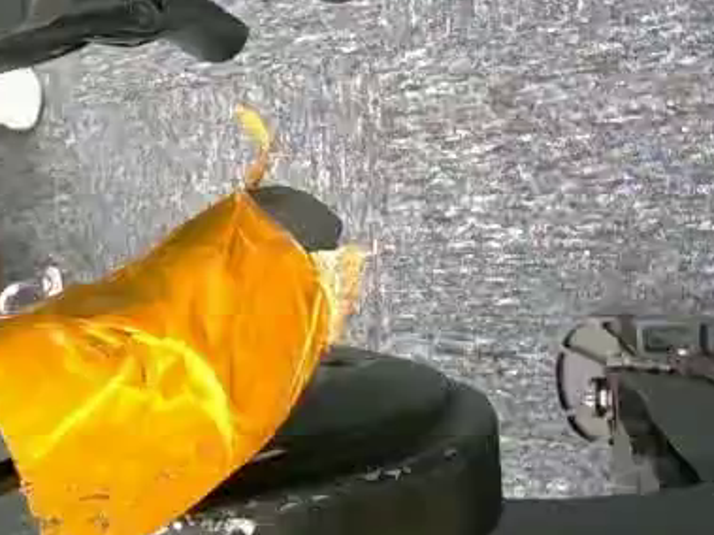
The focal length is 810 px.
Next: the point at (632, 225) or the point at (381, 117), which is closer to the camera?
point at (632, 225)
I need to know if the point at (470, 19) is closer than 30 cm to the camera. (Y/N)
N
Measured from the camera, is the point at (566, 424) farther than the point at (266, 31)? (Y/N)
N
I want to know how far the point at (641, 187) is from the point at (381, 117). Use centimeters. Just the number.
23.1
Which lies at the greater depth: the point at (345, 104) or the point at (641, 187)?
point at (345, 104)
